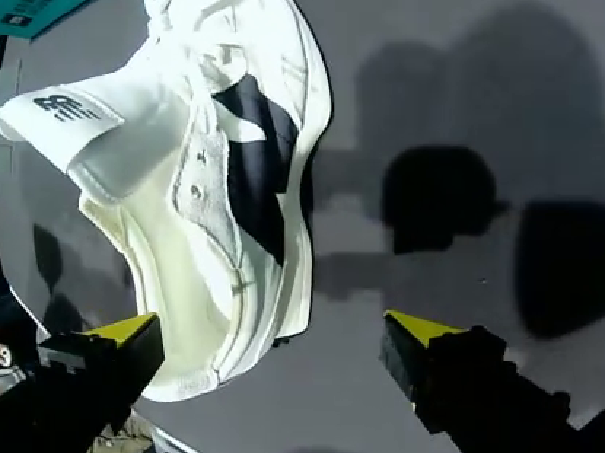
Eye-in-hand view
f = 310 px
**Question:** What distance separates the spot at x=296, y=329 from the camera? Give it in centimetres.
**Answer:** Roughly 21.9 centimetres from the viewpoint.

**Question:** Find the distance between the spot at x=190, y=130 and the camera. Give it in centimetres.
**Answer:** Roughly 11.9 centimetres from the viewpoint.

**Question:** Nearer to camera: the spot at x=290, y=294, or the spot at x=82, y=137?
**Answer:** the spot at x=82, y=137

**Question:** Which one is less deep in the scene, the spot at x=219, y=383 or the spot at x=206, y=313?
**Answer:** The spot at x=219, y=383 is closest.

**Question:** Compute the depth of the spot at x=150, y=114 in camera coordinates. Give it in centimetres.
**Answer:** Roughly 10.5 centimetres.

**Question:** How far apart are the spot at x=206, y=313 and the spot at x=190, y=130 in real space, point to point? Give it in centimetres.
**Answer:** 11.0 centimetres or so.

